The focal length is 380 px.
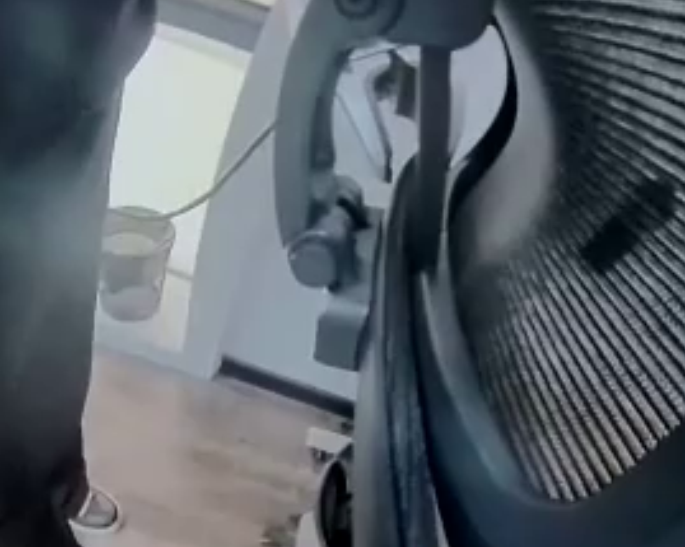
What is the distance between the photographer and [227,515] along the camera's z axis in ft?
3.02

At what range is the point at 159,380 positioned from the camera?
1246mm

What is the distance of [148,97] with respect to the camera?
1.18m

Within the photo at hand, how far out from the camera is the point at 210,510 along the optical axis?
91.8 centimetres

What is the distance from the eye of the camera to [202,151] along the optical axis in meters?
1.23

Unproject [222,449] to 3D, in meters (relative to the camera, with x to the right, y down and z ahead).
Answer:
(-0.393, 0.525, 1.109)

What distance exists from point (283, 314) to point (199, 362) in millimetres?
358

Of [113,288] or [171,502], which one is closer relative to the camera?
[171,502]

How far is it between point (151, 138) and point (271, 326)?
2.326ft

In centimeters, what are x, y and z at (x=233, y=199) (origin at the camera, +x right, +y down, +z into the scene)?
(-30.3, -21.2, 112.7)

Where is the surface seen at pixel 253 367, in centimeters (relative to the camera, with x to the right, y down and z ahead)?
(-32.3, 32.1, 135.0)

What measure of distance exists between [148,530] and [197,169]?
3.455 feet

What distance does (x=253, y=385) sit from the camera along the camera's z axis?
4.513 ft

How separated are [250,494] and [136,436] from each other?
0.39 m

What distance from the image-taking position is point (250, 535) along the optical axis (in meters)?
0.89

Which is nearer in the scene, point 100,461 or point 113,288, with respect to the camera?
point 100,461

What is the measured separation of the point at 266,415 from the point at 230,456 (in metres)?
0.21

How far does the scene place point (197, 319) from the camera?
1253 mm

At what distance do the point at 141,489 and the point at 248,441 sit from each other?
373 millimetres

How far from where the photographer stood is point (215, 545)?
2.721ft

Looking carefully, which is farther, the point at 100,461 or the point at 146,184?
the point at 146,184
